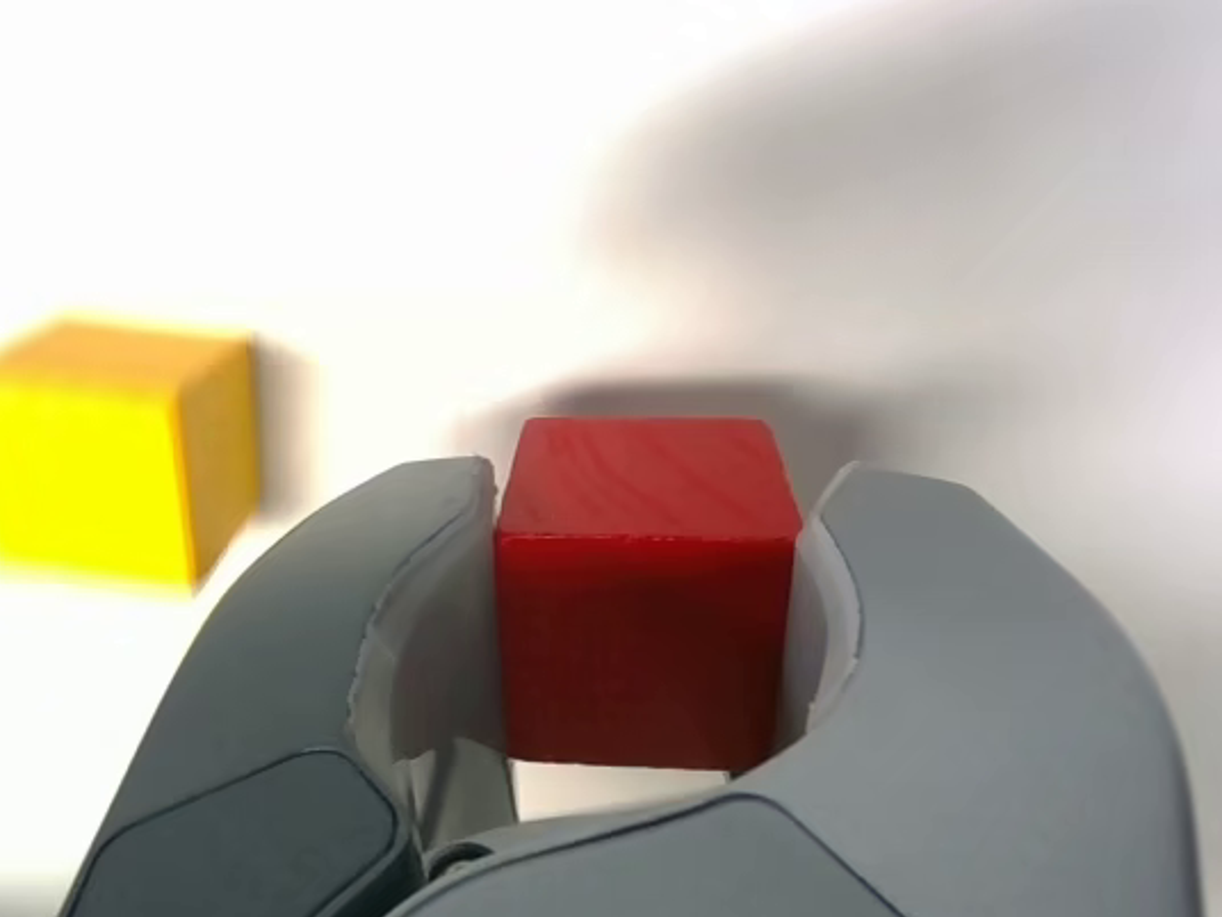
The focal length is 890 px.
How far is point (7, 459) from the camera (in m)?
0.157
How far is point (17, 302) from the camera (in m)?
0.185
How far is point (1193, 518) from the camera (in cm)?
17.9
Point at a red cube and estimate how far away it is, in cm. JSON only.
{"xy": [644, 585], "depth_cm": 11.2}
